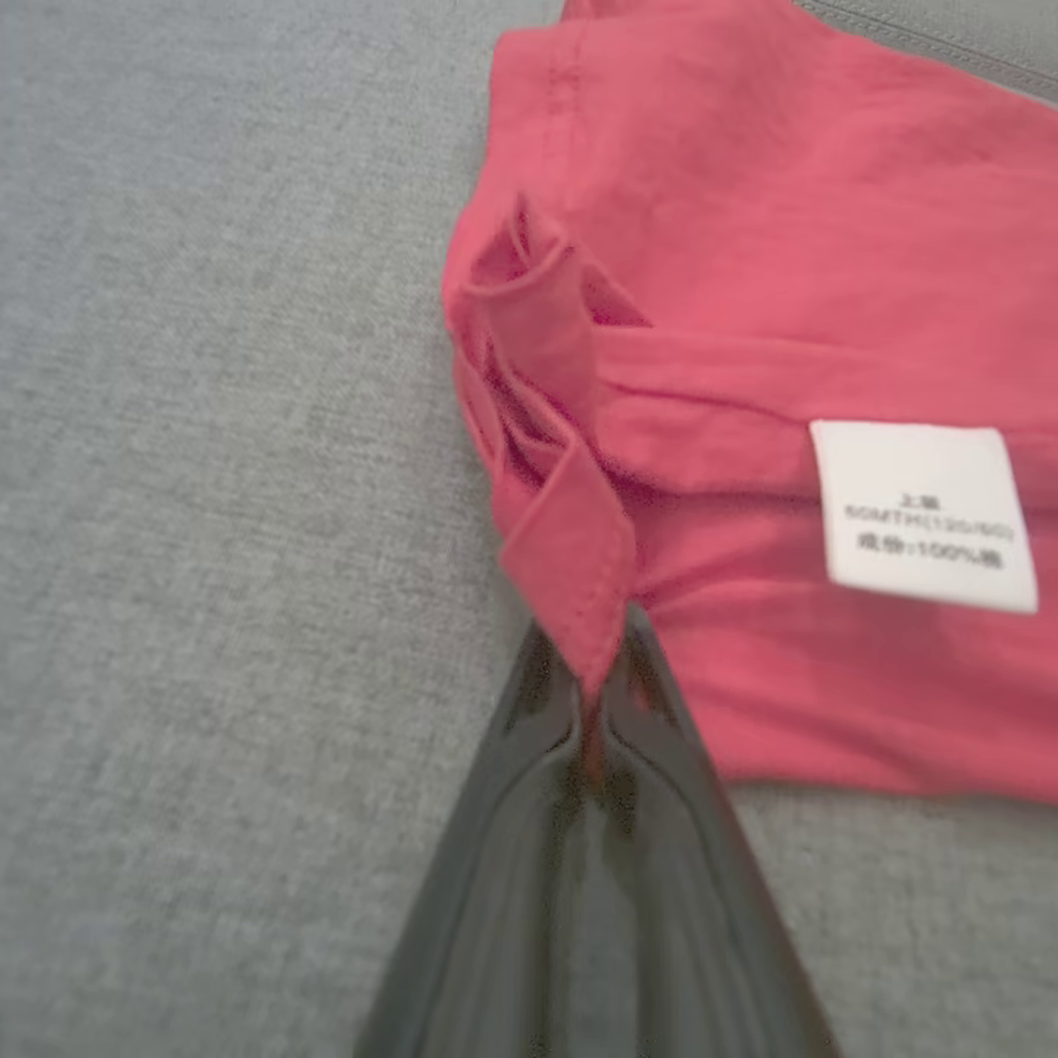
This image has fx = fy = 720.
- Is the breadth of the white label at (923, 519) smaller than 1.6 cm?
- no
